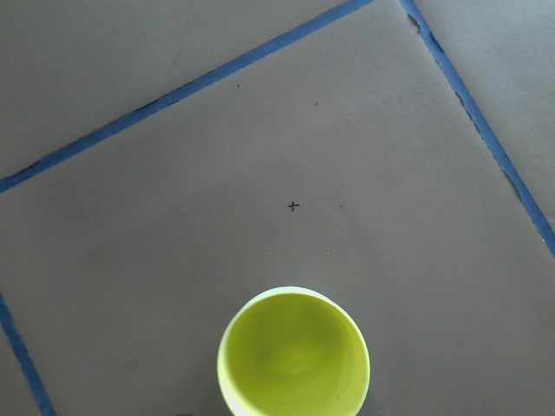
**Say how far point (210, 210) is from point (317, 139). Report lengths in cm.**
10.2

**In the actual world, point (78, 214) is how far from point (93, 230) in cm?**
1.7

**Tell me the distance from the camera to point (93, 230). Report lengths in cm.**
31.1

**Point (100, 323) is how far from point (140, 300) in cm?**
3.4

**Depth estimate for point (210, 210), please. Report lengths in cm.**
31.3

**How far away from the viewer does point (100, 323) sit in cm?**
30.4

